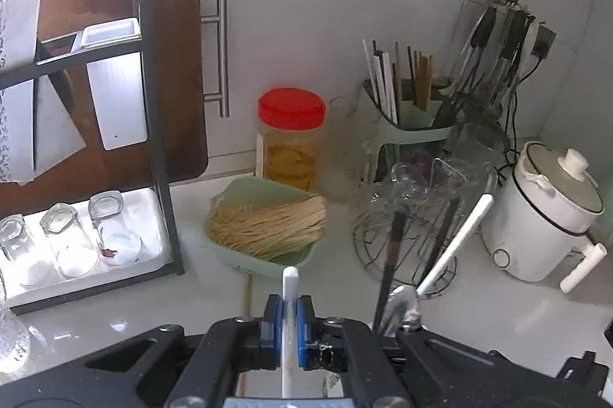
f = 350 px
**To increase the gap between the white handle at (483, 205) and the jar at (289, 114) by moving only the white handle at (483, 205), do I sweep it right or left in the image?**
right

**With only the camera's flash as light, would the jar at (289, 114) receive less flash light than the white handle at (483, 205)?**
yes

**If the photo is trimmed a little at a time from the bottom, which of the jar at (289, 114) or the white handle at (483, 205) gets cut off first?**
the white handle

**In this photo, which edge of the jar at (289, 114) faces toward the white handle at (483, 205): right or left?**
right

